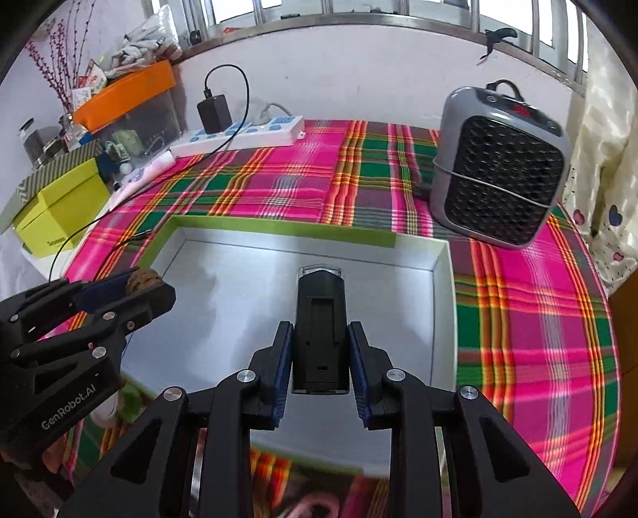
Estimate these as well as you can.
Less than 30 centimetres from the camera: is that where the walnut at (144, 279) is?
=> yes
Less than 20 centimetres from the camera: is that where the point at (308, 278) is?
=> yes
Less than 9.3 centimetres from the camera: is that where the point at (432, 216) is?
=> no
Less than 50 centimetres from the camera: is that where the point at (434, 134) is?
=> yes
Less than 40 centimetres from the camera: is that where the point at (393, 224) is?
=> yes
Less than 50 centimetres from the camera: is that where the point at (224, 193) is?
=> yes
